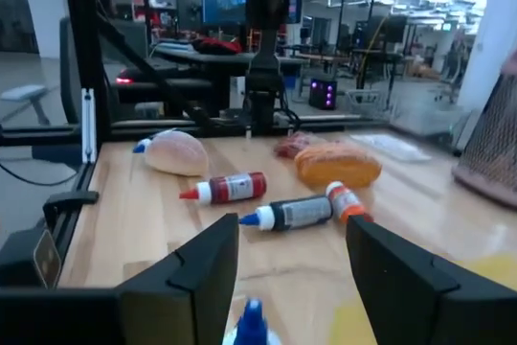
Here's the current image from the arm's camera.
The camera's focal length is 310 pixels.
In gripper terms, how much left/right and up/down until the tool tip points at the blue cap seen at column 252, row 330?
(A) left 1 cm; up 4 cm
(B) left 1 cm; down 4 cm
B
